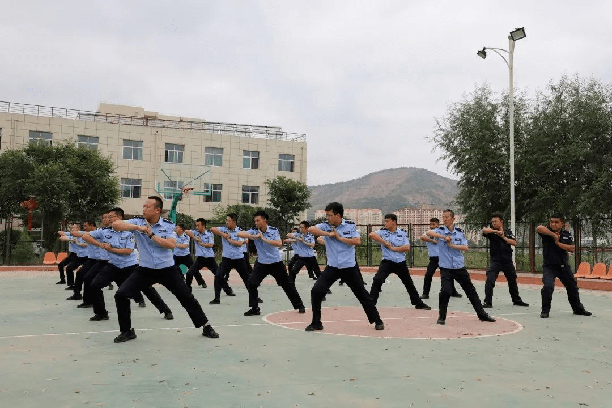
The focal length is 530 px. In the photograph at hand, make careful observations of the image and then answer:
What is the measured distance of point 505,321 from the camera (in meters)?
9.26

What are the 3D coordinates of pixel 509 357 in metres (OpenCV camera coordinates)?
(2.42, 1.83, 6.34)

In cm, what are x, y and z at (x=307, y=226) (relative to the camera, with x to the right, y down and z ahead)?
(6, 66, 1566)

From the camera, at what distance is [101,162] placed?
3359cm

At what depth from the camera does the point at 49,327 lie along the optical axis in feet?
27.1

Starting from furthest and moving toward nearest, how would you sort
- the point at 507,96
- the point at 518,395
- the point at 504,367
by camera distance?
the point at 507,96, the point at 504,367, the point at 518,395

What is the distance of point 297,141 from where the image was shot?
1934 inches

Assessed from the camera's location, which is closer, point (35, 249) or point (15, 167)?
point (35, 249)

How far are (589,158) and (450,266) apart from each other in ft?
54.2

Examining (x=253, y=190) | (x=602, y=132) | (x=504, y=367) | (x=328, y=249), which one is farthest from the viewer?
(x=253, y=190)

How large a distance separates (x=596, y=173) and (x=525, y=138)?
206 inches

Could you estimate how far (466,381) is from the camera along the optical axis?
5.25 metres

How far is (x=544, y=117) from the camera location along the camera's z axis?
2456 cm

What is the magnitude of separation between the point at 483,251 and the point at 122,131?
32055 mm

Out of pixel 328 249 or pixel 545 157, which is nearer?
pixel 328 249

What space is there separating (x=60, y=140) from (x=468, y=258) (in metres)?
33.2

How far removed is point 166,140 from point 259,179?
8.72 meters

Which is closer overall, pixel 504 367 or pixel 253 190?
pixel 504 367

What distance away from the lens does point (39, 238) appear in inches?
943

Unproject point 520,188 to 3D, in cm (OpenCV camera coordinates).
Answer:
(1050, -74, 2609)

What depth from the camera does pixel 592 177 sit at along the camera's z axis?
2252 cm

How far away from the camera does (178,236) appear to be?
14.5 meters

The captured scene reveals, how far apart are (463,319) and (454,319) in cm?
15
